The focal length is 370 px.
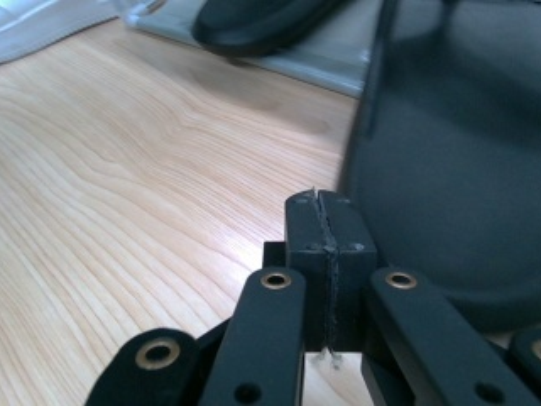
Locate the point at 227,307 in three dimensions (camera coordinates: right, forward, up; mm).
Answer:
(-19, 169, -48)

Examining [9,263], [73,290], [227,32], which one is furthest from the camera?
[227,32]

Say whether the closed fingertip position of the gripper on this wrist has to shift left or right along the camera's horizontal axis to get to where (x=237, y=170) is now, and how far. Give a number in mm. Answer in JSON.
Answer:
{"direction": "left", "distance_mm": 33}

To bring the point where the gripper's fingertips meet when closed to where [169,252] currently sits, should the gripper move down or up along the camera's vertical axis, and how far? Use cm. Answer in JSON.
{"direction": "down", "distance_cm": 2.0}

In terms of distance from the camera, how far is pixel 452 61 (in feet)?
0.644

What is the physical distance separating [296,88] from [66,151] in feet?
0.561

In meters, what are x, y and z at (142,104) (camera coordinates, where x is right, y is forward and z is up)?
(-0.096, 0.283, 0.075)

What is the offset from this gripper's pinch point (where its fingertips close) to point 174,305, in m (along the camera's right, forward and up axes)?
(-0.059, 0.065, -0.042)

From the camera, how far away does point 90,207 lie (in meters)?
0.231

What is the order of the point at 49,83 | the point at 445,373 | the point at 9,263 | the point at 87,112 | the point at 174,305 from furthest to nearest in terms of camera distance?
the point at 49,83 > the point at 87,112 > the point at 9,263 > the point at 174,305 > the point at 445,373

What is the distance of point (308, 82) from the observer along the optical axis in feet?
0.812

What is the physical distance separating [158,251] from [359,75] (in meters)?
0.163

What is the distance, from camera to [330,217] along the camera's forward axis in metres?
0.085

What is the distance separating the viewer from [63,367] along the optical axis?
0.566ft

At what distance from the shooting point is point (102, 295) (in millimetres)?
191

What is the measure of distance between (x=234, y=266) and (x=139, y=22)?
28.2 cm

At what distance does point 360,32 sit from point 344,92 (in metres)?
0.064

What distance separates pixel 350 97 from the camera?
0.759 feet

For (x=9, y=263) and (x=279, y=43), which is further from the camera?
(x=279, y=43)

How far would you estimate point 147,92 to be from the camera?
0.292 m

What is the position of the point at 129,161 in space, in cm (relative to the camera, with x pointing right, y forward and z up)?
(-9.3, 24.7, 2.7)

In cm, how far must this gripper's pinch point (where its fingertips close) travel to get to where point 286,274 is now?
4.4

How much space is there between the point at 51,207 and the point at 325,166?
17.6 cm

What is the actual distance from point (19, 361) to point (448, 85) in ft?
0.841

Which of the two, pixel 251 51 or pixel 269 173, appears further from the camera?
pixel 251 51

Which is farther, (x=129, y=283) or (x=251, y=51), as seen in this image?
(x=251, y=51)

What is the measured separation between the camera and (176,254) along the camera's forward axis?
194 millimetres
